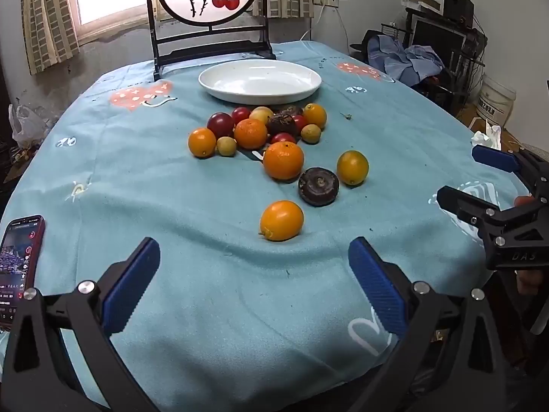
The yellow-orange fruit at (353, 167) is fixed in place; which horizontal direction should the empty white plate at (260, 80) be shifted to reach it?
A. right
B. left
A

With an aperture of 60mm, is the gripper wide enough for the dark brown fruit at (318, 186)?
A. Yes
B. No
A

Would you say the yellow-orange fruit at (353, 167) is closer to the viewer than the empty white plate at (260, 80), or farther from the viewer?
A. farther
B. closer
B

